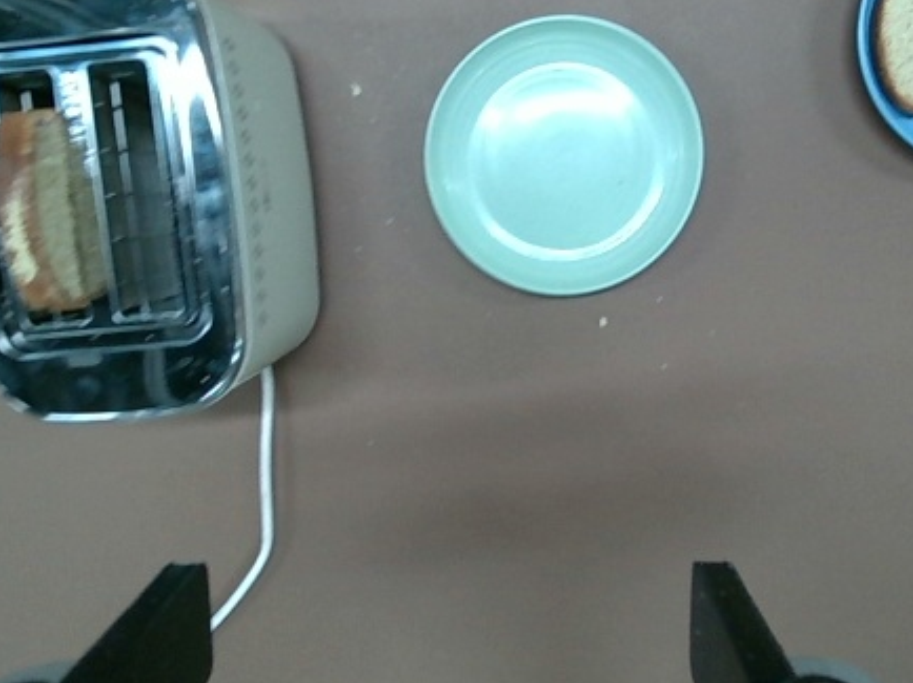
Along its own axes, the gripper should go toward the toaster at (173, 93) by 16.6 centimetres to the left and 13.3 centimetres up.
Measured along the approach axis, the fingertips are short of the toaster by 27.8 centimetres.
